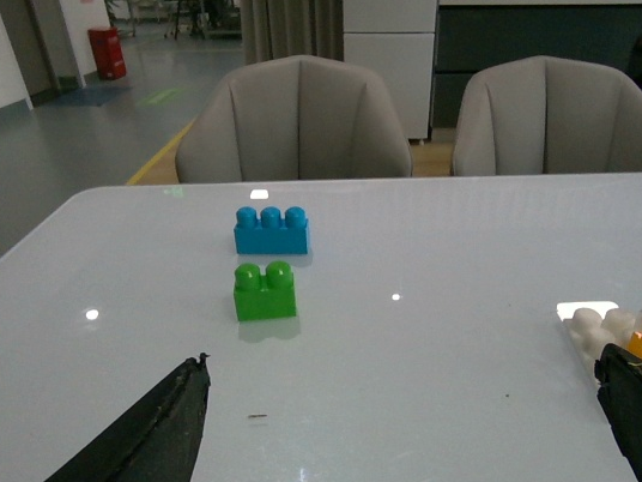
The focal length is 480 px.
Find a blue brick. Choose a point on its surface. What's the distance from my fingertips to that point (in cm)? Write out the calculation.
Where the fingertips would meet: pixel (388, 349), depth: about 10.2 cm
Blue brick: pixel (267, 235), depth: about 62.4 cm
Ahead = object depth - fingertip depth = 62.4 - 10.2 = 52.2 cm
Right of the fingertips: about -11.1 cm
Down from the fingertips: about -3.9 cm
Straight-line distance = sqrt(ahead^2 + right^2 + down^2) = sqrt(52.2^2 + (-11.1)^2 + (-3.9)^2) = 53.5 cm
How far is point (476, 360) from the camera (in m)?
0.464
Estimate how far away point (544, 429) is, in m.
0.392
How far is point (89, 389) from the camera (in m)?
0.441
